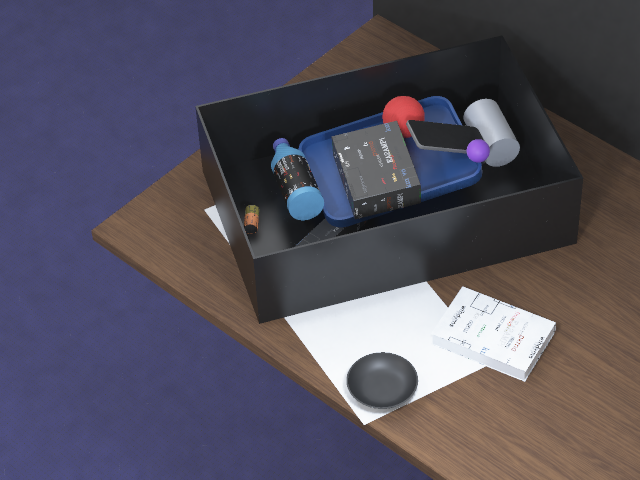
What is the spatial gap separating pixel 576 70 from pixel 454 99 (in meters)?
0.249

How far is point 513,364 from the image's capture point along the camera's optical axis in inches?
125.06

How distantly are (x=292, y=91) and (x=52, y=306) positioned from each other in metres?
1.322

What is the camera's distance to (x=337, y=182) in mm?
3452

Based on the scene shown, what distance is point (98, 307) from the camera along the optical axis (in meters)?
4.559

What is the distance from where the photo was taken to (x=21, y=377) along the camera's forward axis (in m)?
4.418

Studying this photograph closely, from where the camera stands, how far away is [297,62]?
5.140 meters

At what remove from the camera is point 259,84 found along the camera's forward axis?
5085 mm

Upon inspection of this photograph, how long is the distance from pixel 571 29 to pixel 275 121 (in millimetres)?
576

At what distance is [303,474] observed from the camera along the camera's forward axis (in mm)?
4200

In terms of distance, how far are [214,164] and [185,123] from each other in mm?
1641

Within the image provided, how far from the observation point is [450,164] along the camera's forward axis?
135.47 inches

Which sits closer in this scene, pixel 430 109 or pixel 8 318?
pixel 430 109

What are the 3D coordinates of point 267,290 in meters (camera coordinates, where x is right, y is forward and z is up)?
(-0.091, 3.238, -0.087)

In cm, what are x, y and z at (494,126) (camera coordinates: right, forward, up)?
(32.4, 347.3, 21.1)

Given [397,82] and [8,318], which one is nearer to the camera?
[397,82]

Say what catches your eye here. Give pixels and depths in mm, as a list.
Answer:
- bottle (296,181): 3365 mm
- bowl (382,380): 3194 mm

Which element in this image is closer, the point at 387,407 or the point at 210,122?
the point at 387,407
